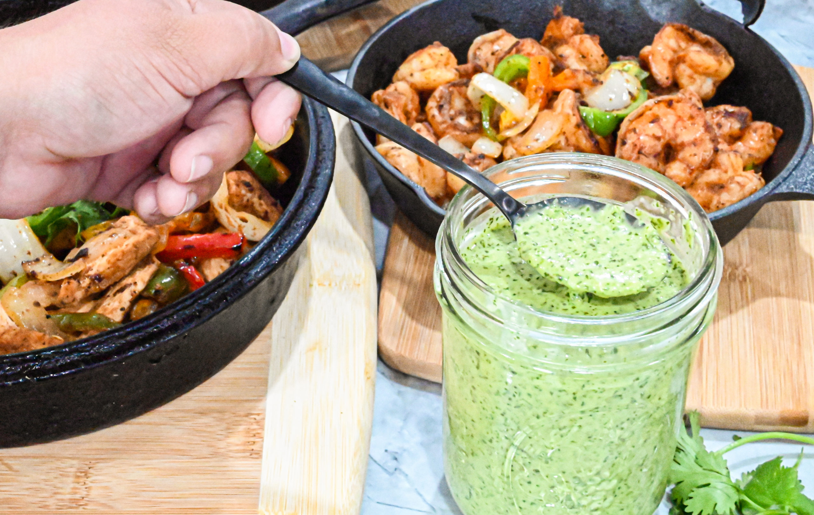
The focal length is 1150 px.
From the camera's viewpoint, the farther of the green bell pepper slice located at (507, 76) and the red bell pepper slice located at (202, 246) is the green bell pepper slice.
